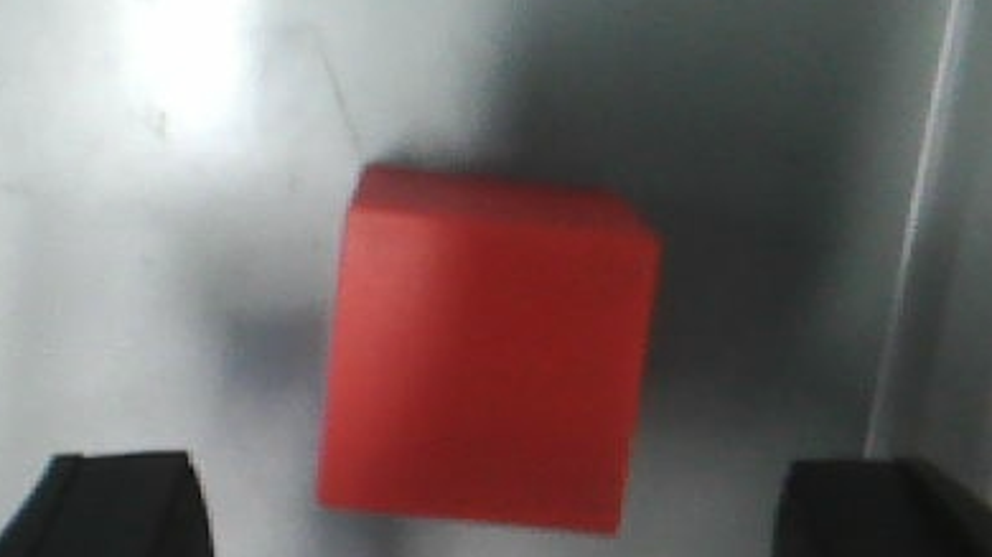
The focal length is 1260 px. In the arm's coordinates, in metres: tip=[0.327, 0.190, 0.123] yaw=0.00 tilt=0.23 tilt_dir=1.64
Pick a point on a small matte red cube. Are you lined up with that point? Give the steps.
Small matte red cube: pixel (497, 298)
Spot straight below the gripper: (472, 476)
Error right in the picture ≈ 0.002 m
Error up in the picture ≈ 0.019 m
Picture right, in the arm's axes = (cos(yaw), sin(yaw)) = (cos(0.00), sin(0.00)) = (1.000, 0.000)
Picture up, in the arm's axes = (-sin(yaw), cos(yaw)) = (0.000, 1.000)
Move = error right × picture right + error up × picture up = 0.002 × (1.000, 0.000) + 0.019 × (0.000, 1.000) = (0.002, 0.019) m
Target = tip + move = (0.327, 0.190) + (0.002, 0.019) = (0.329, 0.209) m
Distance to move = √(0.002² + 0.019²) = 0.019 m
Lined up (within 0.02 m)? 0.019 < 0.02, so yes
